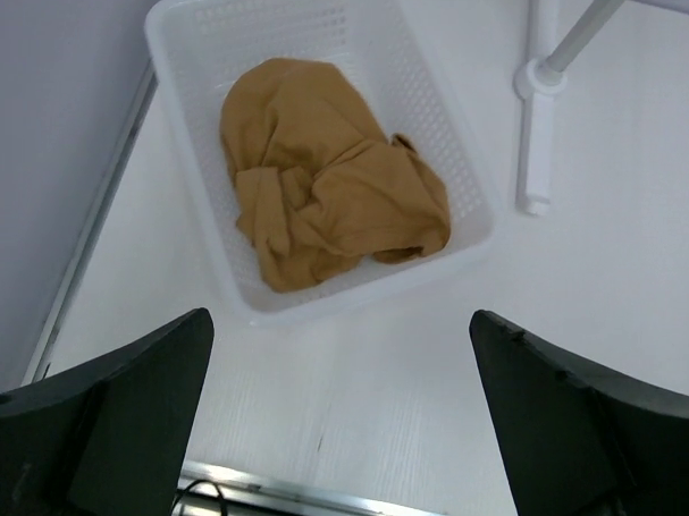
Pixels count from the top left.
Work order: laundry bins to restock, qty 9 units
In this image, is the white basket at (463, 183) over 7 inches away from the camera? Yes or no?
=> yes
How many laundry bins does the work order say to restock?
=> The work order says 9 units.
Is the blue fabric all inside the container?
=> The fabric is inside the container, but it's brown, not blue.
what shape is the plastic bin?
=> It's roughly rectangular with rounded corners.
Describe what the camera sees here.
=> Two dark gripper fingers point toward a white plastic basket holding a crumpled brown cloth on a white surface, with a white stand at the upper right.
